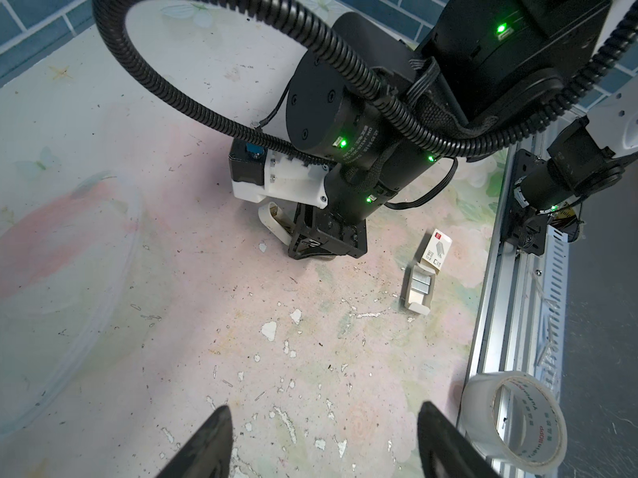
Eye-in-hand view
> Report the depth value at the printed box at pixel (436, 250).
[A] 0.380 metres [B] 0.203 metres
A
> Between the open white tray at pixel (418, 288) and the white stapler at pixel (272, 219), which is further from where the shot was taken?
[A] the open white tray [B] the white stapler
A
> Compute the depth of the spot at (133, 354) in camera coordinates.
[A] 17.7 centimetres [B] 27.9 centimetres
B
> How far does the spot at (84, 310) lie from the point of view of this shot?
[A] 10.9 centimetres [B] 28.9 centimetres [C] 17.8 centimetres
B
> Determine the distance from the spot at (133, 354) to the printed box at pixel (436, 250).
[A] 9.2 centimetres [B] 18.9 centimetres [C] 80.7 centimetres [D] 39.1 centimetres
D
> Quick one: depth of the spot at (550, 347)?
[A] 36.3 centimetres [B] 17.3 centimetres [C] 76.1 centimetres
A
